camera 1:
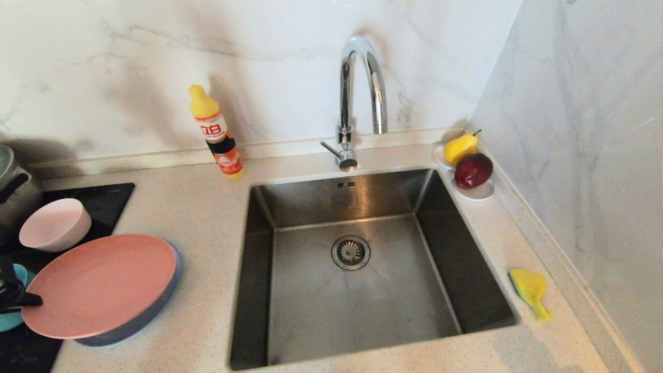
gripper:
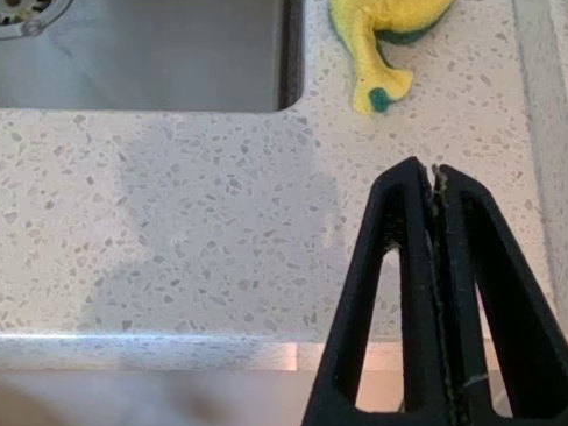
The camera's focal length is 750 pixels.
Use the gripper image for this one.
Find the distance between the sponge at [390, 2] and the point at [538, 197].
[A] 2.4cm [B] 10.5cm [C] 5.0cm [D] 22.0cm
[B] 10.5cm
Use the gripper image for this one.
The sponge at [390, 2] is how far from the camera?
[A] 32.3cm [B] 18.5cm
[A] 32.3cm
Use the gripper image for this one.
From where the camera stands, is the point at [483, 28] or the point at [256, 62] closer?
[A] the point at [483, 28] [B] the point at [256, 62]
[A] the point at [483, 28]
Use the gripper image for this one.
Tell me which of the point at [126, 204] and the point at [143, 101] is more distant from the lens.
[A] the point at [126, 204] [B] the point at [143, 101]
[B] the point at [143, 101]
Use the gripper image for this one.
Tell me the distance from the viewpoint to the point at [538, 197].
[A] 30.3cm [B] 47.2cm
[A] 30.3cm
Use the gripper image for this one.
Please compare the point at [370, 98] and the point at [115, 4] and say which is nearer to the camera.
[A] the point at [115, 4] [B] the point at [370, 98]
[B] the point at [370, 98]
